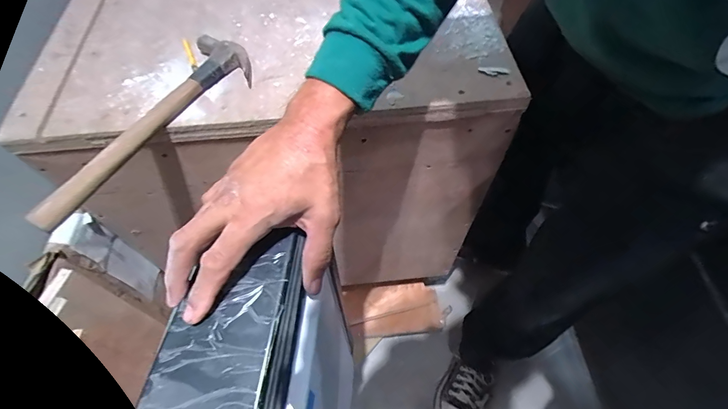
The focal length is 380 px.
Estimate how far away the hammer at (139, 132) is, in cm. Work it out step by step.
Edge pixels: (25, 215), (248, 55)
True size parallel to the image plane ≈ 32.9 cm
Size in the image = √((248 - 25)² + (215 - 55)²) = 274 px
Distance = focal length × true size / size in the image = 380 × 32.9 / 274 = 45.6 cm
